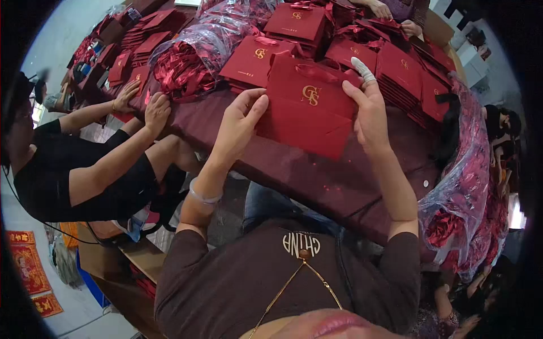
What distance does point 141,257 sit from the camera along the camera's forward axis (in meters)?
0.583

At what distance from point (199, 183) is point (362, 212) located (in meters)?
0.376

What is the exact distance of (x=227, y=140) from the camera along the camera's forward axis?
0.247m

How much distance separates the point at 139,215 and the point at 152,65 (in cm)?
64.1

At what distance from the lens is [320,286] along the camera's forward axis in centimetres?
17.8

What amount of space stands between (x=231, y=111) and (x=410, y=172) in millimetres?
486

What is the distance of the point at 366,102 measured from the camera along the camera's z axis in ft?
0.640

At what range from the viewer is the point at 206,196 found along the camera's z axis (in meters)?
0.300

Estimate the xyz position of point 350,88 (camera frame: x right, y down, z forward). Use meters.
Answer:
(0.124, -0.124, 0.211)

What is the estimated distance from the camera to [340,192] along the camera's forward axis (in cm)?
37.6

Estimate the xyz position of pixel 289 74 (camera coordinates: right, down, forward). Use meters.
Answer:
(0.037, -0.154, 0.240)

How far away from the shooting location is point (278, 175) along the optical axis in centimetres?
40.5

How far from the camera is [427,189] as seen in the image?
0.346 metres

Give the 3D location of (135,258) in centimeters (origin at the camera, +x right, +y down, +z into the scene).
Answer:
(-61.4, 40.3, 56.4)

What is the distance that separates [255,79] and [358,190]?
34.9 cm

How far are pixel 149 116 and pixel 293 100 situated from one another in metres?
0.432

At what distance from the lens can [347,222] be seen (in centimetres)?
38.2
